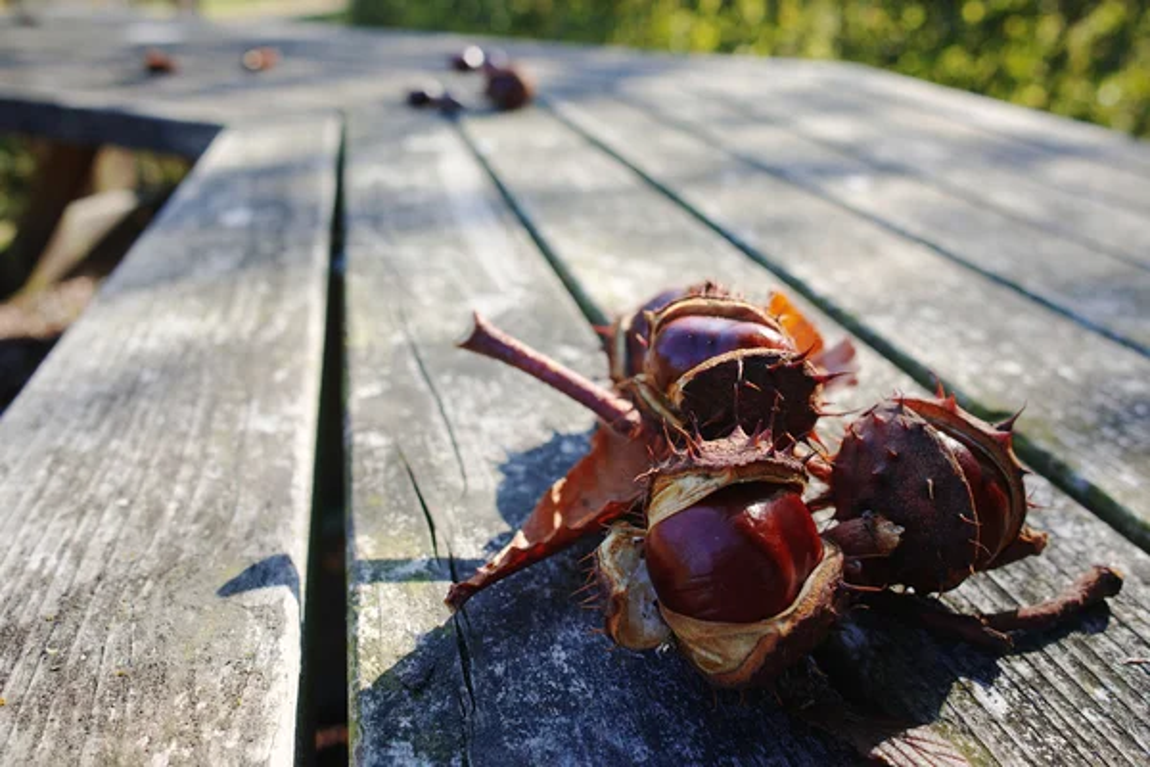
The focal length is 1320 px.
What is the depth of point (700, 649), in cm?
24.3
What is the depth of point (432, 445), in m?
0.357
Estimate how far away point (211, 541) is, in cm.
30.9
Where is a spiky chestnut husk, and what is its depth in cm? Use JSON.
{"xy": [723, 564], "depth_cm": 23.8}
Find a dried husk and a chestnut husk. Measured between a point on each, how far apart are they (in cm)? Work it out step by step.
Dried husk: pixel (629, 591), depth ≈ 25.1 cm
Chestnut husk: pixel (702, 635), depth ≈ 24.2 cm
Offset in the image plane ≈ 1.5 cm
Depth offset = 25.1 − 24.2 = 0.9 cm
Straight-line distance = √(offset in the image plane² + depth offset²) = √(1.5² + 0.9²) = 1.7 cm
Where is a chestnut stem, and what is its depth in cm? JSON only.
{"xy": [552, 374], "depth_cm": 31.3}
